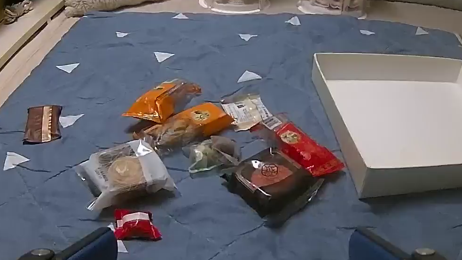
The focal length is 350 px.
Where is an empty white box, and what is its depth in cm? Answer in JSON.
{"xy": [422, 126], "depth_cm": 49.4}
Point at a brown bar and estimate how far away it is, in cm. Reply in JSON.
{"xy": [43, 124], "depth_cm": 44.2}
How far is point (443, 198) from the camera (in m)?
0.382
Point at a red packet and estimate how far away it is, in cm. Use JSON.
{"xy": [309, 154], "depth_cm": 41.1}
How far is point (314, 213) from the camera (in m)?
0.375
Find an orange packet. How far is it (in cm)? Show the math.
Position in the image: (161, 101)
Opposite edges: (151, 88), (172, 115)
Size in the image = sqrt((172 - 151)**2 + (115 - 88)**2) = 34 px
Actual size ~ 4.9 cm
Depth = focal length * actual size / size in the image = 350 * 4.9 / 34 = 50.4 cm
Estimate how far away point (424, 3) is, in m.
1.019
